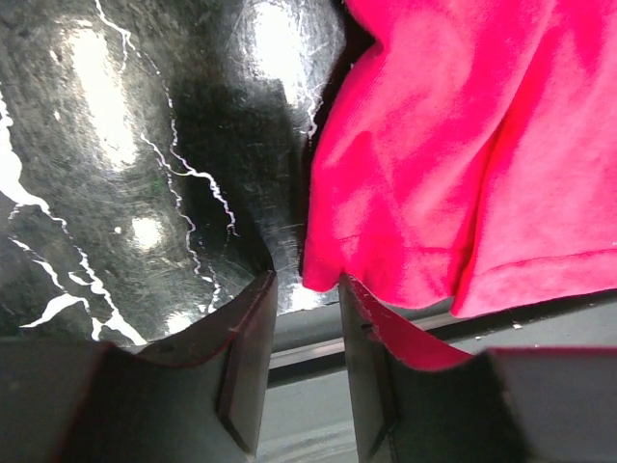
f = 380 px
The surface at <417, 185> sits 5.4 in from the camera.
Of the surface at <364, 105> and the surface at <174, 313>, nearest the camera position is the surface at <364, 105>.
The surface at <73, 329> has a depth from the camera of 5.5 in.
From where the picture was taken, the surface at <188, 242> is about 5.3 in away.
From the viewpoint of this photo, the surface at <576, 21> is 4.6 in away.
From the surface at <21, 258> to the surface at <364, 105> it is 4.8 in.
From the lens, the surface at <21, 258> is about 4.8 in away.
